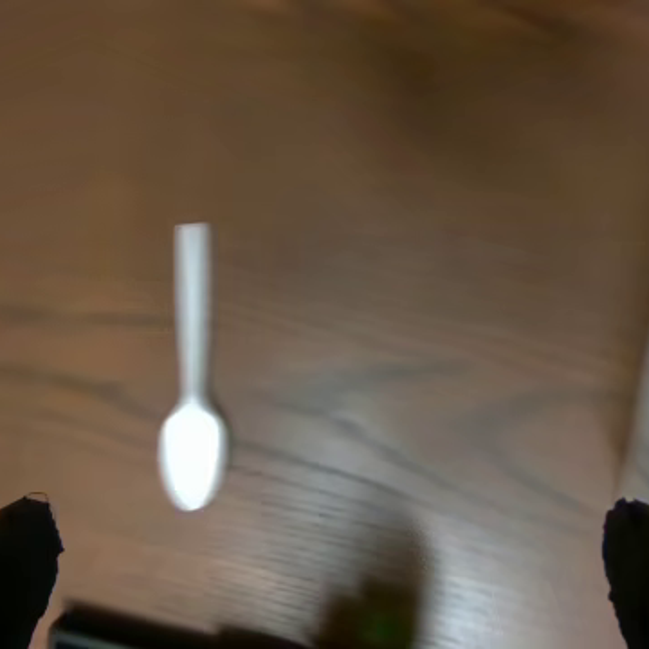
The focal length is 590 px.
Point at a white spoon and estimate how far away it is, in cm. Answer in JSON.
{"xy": [193, 438], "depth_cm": 35.9}
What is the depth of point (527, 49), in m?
0.306
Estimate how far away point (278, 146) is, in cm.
33.2
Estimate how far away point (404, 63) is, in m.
0.317
